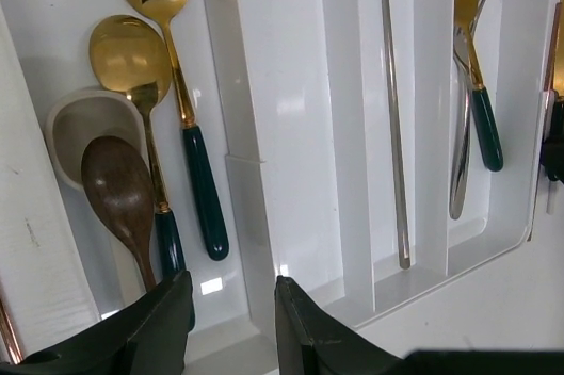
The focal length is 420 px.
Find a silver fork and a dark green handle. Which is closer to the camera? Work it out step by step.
Silver fork: pixel (462, 149), depth ≈ 34.9 cm
Dark green handle: pixel (208, 206), depth ≈ 25.1 cm
Comparison: 25.1 < 34.9
Answer: dark green handle
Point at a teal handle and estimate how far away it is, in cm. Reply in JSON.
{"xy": [173, 261], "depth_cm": 24.5}
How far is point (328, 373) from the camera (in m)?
0.063
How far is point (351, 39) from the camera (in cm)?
25.3
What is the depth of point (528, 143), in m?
0.350
